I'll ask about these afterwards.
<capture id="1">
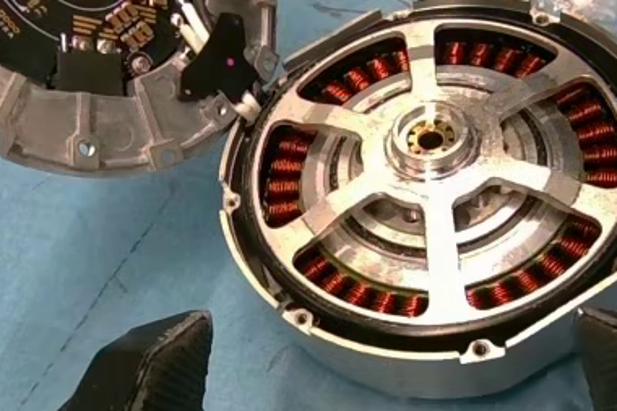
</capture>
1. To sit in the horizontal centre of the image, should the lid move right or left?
right
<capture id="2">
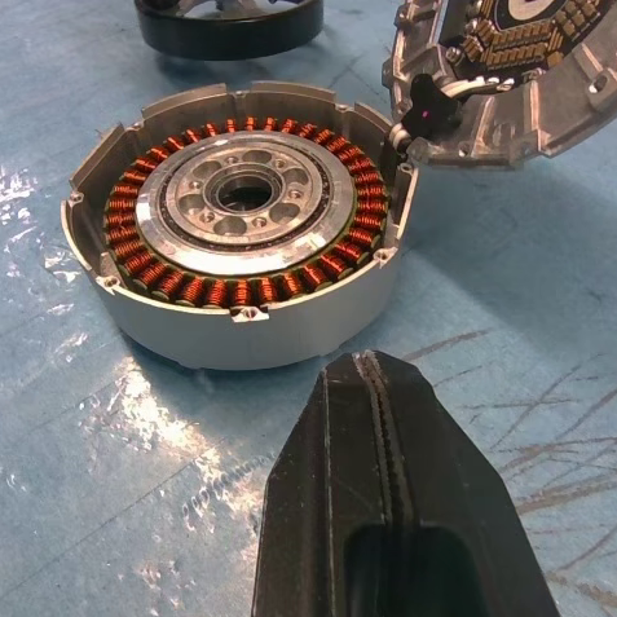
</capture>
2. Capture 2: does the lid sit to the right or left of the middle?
right
